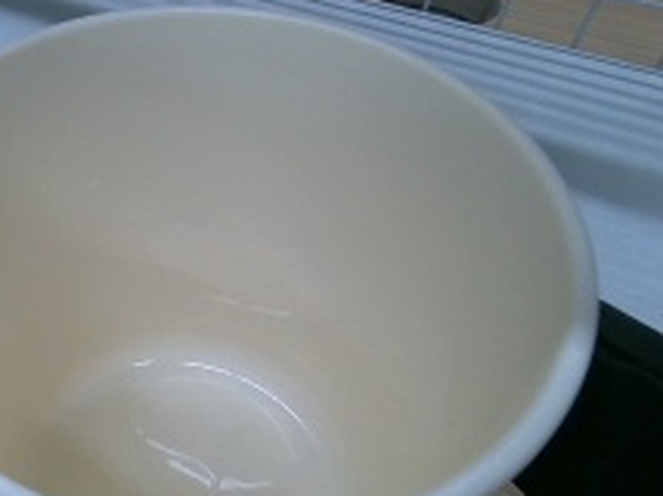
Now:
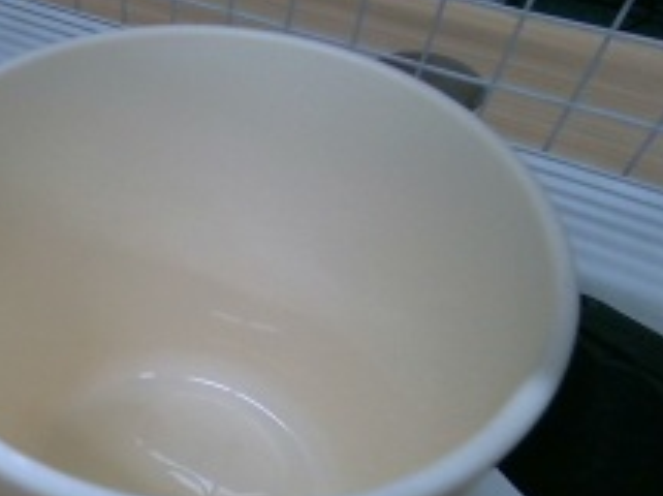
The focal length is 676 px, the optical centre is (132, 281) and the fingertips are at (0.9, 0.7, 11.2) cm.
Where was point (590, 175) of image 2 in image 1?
[622, 69]
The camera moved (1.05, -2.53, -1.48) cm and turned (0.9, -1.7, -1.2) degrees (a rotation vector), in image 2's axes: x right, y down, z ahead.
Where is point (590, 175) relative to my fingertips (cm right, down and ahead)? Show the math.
Match in image 1: (622, 69)
Lens distortion: small
With the camera's turn undone = (622, 69) rotated by (-0.9, 1.7, 1.2) degrees = (655, 87)
Parallax in y = 87 - 175 = -88 px
Pixels from centre = 87 - 281 = -194 px
Depth = (focal length * move down - pixels from centre * move ahead) / parallax = (676 * (-2.53) - (-194) * (-1.48)) / (-88) = (-1710.28 - 287.12) / (-88) = -1997.4 / (-88) = 22.7 cm
Right of the camera ~ 15.6 cm
Down from the camera ~ -3.6 cm
From the fingertips = (right, down, depth) - fingertips = (15.6, -3.6, 22.7) - (0.9, 0.7, 11.2) = (14.7, -4.3, 11.5) cm
Between the fingers? no
